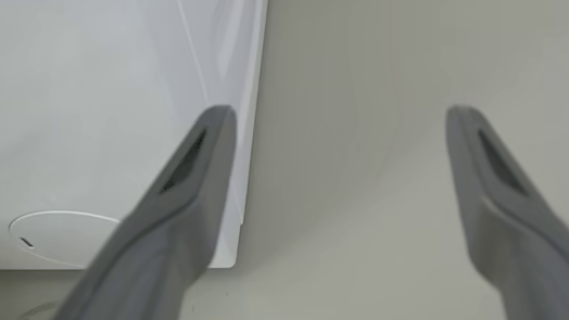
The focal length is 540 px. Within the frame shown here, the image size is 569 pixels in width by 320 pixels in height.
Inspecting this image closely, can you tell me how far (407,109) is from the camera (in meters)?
0.618

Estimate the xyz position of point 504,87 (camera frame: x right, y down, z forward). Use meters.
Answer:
(0.265, -0.088, 0.620)

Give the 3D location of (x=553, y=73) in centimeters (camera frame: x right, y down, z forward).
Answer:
(33.2, -10.7, 62.6)

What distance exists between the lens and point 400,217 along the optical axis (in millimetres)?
539

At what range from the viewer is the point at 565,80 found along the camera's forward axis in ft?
2.019

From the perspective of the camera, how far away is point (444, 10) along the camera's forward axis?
2.331 ft

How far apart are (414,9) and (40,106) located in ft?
1.803

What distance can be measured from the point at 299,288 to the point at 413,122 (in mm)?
229

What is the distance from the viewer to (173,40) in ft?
0.982

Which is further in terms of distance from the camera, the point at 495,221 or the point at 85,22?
the point at 85,22

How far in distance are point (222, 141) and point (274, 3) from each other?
0.693 m

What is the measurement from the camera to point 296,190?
1.872 feet

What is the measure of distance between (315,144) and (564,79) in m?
0.317

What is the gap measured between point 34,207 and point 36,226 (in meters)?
0.032

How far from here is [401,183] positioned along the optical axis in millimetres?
561

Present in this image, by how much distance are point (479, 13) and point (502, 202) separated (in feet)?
2.272

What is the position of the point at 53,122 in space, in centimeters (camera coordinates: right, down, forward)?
(-13.4, -2.4, 32.3)

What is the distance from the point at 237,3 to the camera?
51.1 centimetres

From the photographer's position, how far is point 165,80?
29.5 centimetres
